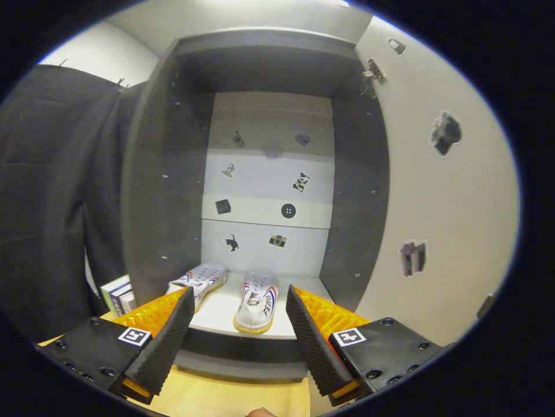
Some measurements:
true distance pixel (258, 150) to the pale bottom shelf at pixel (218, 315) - 47 centimeters
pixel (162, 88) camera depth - 25 centimeters
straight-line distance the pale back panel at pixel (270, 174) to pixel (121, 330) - 50 centimeters
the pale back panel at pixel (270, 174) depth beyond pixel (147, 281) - 23 centimeters
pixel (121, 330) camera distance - 5 centimeters
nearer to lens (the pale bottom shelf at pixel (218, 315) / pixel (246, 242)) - The pale bottom shelf at pixel (218, 315)
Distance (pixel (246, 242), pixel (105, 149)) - 76 centimeters
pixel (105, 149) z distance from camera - 52 centimeters
